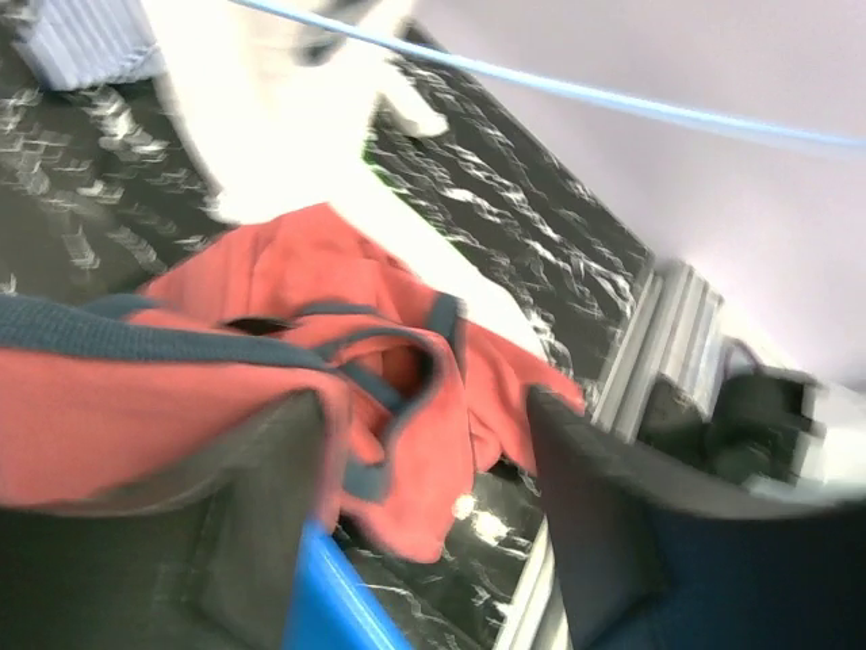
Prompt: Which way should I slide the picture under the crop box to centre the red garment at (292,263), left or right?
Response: Right.

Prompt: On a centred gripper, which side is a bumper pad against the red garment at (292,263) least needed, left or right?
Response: Right.

